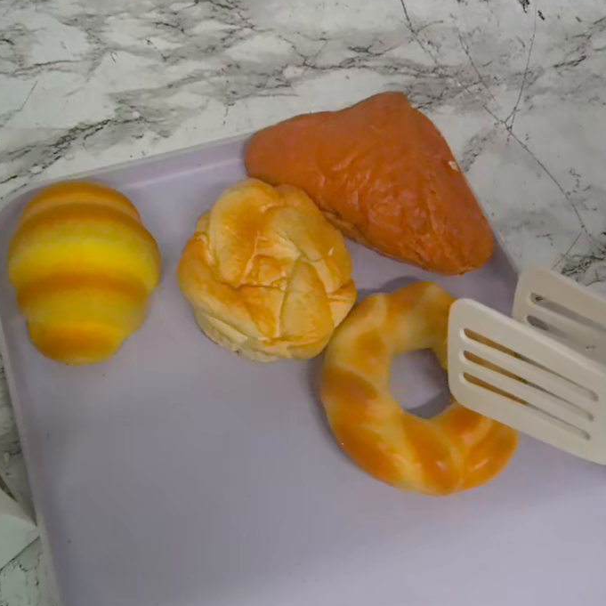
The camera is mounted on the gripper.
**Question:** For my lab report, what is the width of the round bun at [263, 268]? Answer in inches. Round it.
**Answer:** 3 in

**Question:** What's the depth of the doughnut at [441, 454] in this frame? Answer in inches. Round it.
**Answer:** 11 in

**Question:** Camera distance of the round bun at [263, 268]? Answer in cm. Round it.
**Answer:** 28 cm

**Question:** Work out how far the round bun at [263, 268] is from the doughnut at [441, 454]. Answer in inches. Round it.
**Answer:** 5 in

